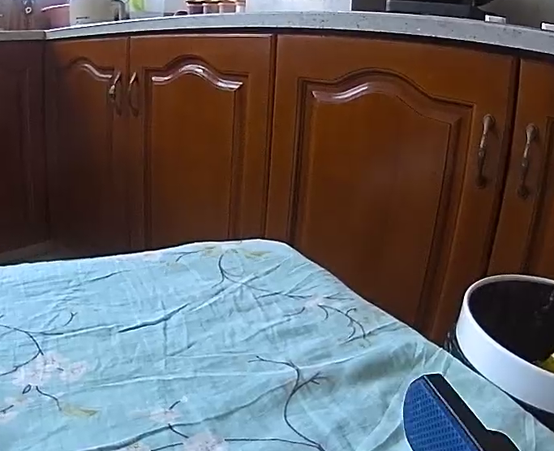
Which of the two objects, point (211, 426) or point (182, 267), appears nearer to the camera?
point (211, 426)

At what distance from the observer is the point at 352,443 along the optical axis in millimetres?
278

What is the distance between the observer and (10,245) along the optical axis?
1.468 meters

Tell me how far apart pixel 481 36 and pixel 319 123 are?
0.338m

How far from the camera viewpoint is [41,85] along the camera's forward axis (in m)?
1.417

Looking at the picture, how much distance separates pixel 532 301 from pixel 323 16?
578 millimetres

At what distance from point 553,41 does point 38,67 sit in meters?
1.408

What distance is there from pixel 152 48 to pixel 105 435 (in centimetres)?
101.3

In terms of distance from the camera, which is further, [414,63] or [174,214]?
[174,214]

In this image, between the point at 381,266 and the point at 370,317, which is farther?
the point at 381,266

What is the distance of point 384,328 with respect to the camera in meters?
0.409

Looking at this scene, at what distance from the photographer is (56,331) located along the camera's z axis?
1.180 ft

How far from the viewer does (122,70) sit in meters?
1.177

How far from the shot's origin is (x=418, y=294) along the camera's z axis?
838mm

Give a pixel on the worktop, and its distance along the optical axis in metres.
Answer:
(138, 353), 0.350 metres

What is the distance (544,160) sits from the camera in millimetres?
666

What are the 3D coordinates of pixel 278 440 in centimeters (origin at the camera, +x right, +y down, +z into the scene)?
(0.4, 12.6, 27.8)

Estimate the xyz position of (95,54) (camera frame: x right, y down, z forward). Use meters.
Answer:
(-0.480, -0.468, 1.239)
